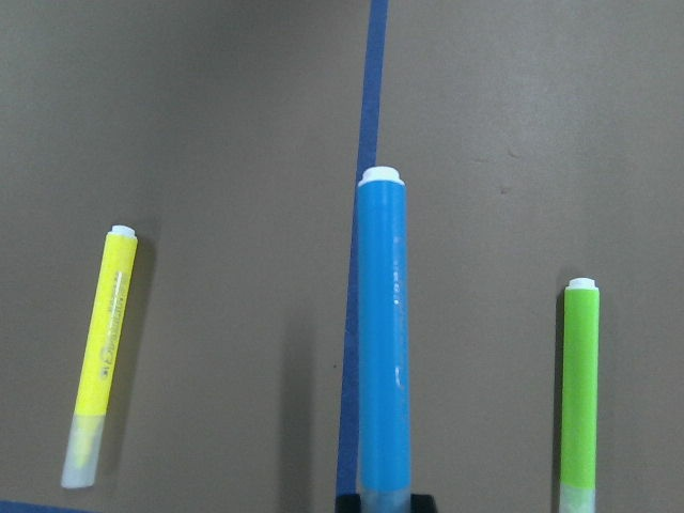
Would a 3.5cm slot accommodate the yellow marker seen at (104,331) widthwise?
Yes
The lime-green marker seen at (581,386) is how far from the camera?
I'd estimate 23.3cm.
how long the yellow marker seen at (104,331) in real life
That's around 13.5cm.
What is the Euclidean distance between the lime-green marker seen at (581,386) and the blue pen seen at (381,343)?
I get 13.8cm.
